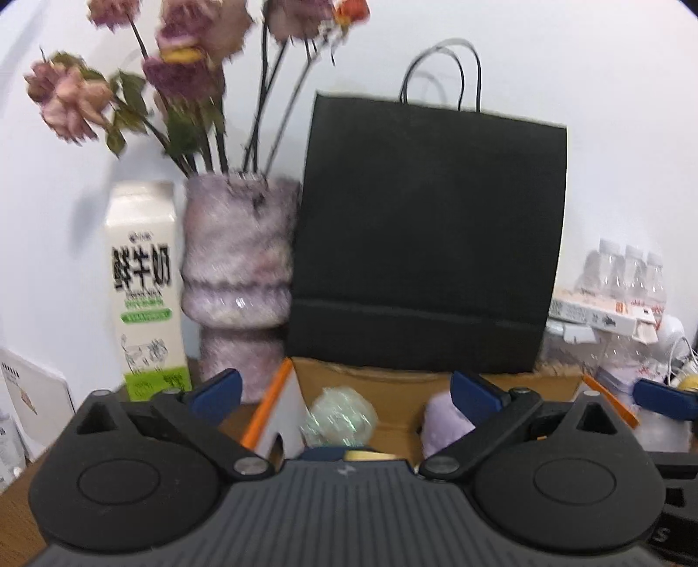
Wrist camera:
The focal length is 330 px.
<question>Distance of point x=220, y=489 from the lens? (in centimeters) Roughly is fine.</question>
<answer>It's 5 cm away.</answer>
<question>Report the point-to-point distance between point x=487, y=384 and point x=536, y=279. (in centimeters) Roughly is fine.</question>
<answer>It's about 21 cm.</answer>
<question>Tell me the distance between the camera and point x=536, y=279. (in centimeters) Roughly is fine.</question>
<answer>The camera is 27 cm from point x=536, y=279.</answer>
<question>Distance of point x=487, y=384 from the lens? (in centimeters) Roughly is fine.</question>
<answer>Point x=487, y=384 sits about 11 cm away.</answer>
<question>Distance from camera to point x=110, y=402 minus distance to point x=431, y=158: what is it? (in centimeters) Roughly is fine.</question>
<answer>I'd say -19 cm.</answer>
